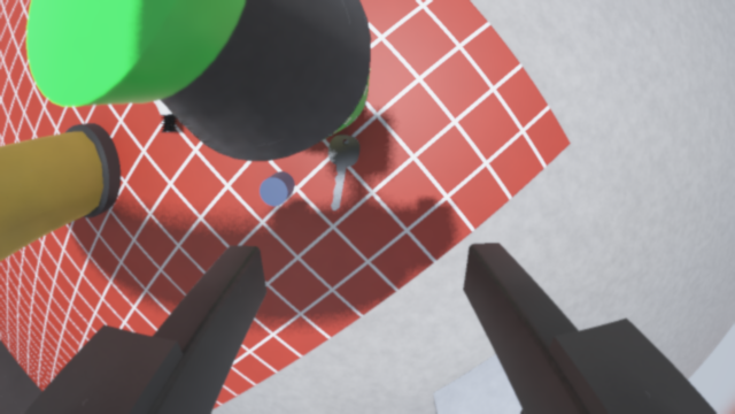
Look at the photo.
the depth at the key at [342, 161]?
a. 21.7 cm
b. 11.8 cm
a.
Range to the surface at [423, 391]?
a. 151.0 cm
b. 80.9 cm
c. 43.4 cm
a.
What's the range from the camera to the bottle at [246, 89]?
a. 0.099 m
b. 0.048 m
b.
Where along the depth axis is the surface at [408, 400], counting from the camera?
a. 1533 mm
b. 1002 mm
a.
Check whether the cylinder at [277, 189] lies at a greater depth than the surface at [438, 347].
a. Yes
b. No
b.
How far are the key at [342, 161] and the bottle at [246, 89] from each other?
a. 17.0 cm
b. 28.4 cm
a.
